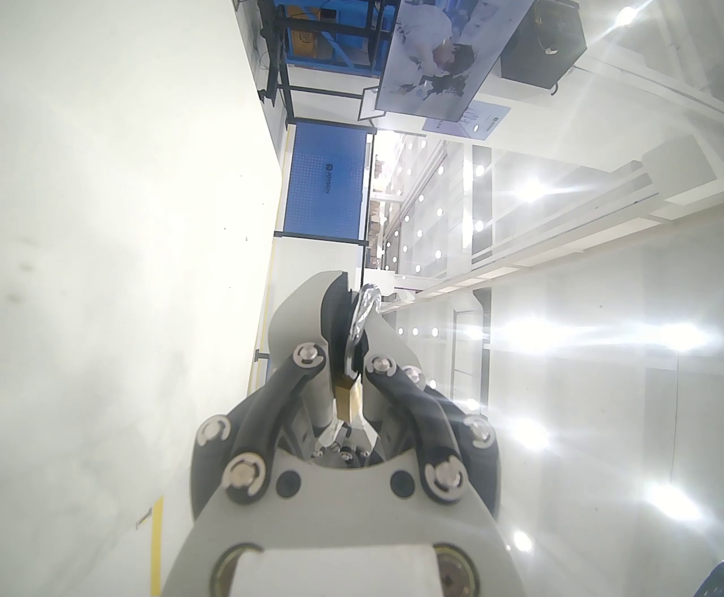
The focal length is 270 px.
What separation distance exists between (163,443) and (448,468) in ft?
1.152

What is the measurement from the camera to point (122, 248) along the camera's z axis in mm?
201

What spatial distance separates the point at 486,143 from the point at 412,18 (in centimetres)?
244.6

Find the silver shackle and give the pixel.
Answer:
(364, 307)

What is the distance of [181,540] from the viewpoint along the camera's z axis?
1603mm

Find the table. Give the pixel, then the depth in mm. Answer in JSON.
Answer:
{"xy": [114, 225], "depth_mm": 190}

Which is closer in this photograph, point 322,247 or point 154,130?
point 154,130

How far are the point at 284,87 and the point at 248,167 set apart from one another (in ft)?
10.000

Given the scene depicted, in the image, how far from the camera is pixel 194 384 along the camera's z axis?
0.357 meters

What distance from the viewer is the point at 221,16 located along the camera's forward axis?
283 mm

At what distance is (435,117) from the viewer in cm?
254.3

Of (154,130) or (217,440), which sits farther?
(154,130)

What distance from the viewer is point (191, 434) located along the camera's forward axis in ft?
1.198

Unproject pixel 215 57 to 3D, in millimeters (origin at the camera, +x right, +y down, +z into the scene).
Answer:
(-156, -275, 290)

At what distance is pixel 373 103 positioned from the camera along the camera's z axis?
2.604 metres

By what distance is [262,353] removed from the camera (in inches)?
121.52

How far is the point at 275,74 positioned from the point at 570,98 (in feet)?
10.843

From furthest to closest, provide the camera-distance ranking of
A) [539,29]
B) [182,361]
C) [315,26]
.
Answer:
[539,29] → [315,26] → [182,361]

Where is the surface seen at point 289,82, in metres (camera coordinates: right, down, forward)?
(-0.676, -2.338, 2.839)
